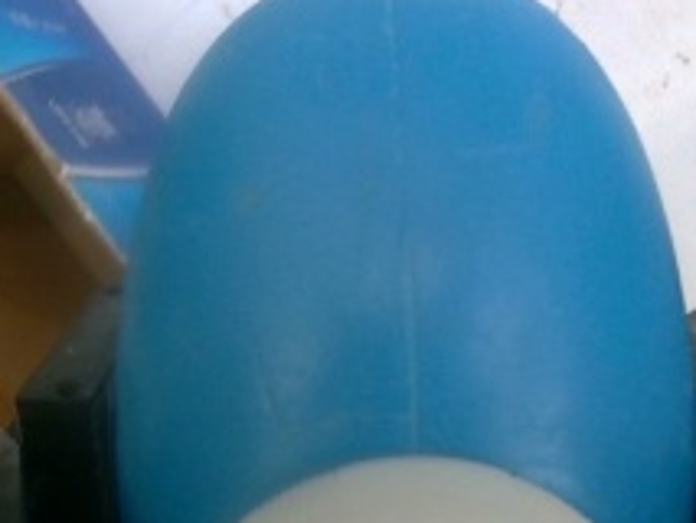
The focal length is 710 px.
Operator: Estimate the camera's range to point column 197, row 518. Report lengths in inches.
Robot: Approx. 2.6 inches.
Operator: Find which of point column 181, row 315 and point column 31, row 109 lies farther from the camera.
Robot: Point column 31, row 109.
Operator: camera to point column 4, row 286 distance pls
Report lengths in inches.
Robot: Approx. 13.1 inches.
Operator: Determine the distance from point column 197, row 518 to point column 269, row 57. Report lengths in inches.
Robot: Approx. 1.9 inches.
